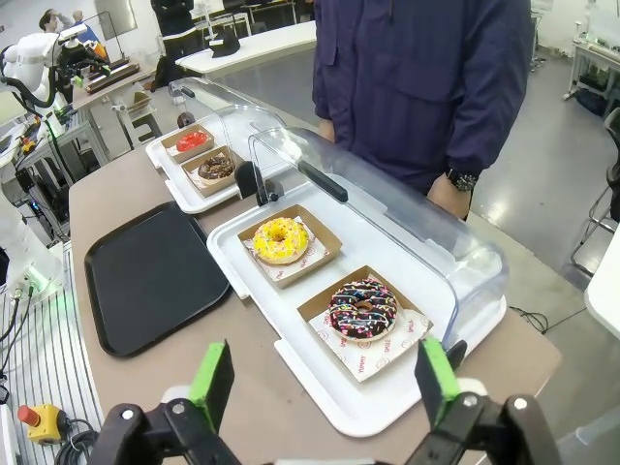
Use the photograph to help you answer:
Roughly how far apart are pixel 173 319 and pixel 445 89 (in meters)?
0.603

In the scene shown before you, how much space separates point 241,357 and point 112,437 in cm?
41.6

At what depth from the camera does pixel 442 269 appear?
1.046ft

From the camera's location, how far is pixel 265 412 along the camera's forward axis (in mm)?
412

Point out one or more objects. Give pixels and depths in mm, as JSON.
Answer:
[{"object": "black tray", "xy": [151, 276], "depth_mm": 610}]

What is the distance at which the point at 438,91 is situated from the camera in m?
0.549

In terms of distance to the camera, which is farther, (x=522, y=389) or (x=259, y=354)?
(x=259, y=354)

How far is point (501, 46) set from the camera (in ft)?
1.441

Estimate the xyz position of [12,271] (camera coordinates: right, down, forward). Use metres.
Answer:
(-0.832, 0.088, 0.715)

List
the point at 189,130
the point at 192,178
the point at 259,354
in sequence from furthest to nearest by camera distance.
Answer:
1. the point at 189,130
2. the point at 192,178
3. the point at 259,354

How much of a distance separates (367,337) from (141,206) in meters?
0.627

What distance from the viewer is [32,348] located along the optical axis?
66.3cm

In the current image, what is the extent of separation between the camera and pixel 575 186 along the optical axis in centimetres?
185.2

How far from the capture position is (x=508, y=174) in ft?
6.605

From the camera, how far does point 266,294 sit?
0.540 meters

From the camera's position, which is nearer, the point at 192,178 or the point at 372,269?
the point at 372,269

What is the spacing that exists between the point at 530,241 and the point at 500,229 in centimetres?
18.4

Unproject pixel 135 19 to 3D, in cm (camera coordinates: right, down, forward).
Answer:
(-262.1, -329.0, 401.7)
